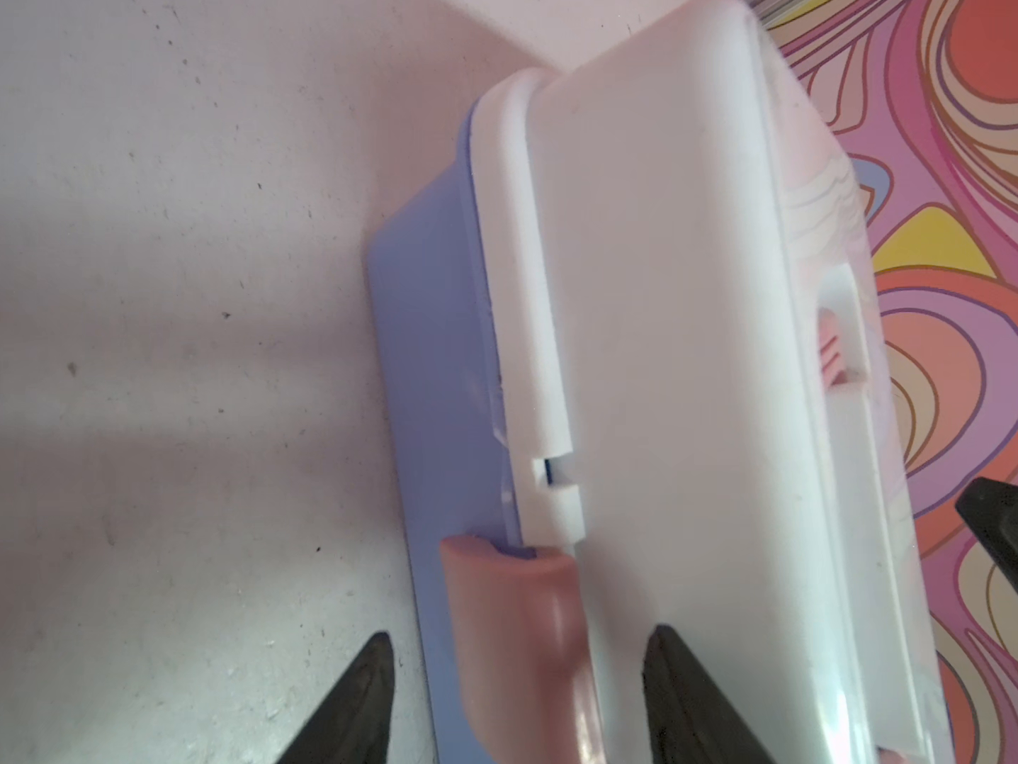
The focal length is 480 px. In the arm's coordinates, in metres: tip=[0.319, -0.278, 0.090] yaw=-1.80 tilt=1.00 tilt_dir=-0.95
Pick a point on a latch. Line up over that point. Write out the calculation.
Latch: pixel (524, 656)
Where the gripper would land: (505, 661)
Error right in the image ≈ 0.005 m
Error up in the image ≈ 0.000 m
Image right, in the arm's axes = (cos(yaw), sin(yaw)) = (cos(-1.80), sin(-1.80)) = (-0.227, -0.974)
Image up, in the arm's axes = (-sin(yaw), cos(yaw)) = (0.974, -0.227)
Move = error right × image right + error up × image up = 0.005 × (-0.227, -0.974) + 0.000 × (0.974, -0.227) = (-0.001, -0.005) m
Target = tip + move = (0.319, -0.278) + (-0.001, -0.005) = (0.318, -0.283) m
Distance to move = √((-0.001)² + (-0.005)²) = 0.005 m
Lined up to begin with (within 0.02 m)? 0.005 < 0.02, so yes
